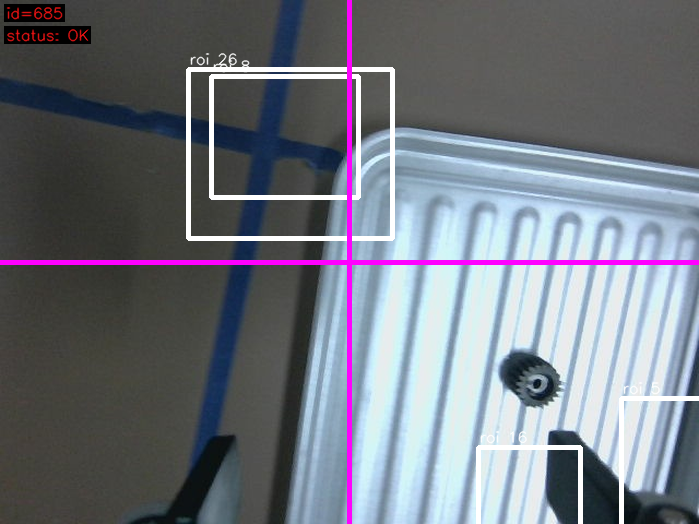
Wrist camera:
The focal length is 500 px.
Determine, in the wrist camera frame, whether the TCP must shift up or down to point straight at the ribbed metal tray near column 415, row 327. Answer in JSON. {"value": "up"}
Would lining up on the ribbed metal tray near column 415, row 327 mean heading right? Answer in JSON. {"value": true}
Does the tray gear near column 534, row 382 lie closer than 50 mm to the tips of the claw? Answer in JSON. {"value": false}
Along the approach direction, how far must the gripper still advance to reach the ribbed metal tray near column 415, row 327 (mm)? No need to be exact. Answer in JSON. {"value_mm": 64}
